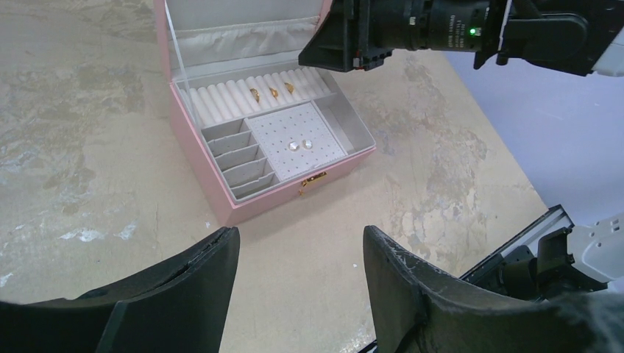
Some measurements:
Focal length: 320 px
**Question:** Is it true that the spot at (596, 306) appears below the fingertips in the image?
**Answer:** Yes.

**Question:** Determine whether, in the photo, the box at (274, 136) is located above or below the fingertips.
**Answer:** Above.

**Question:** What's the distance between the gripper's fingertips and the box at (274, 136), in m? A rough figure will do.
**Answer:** Around 0.27 meters.

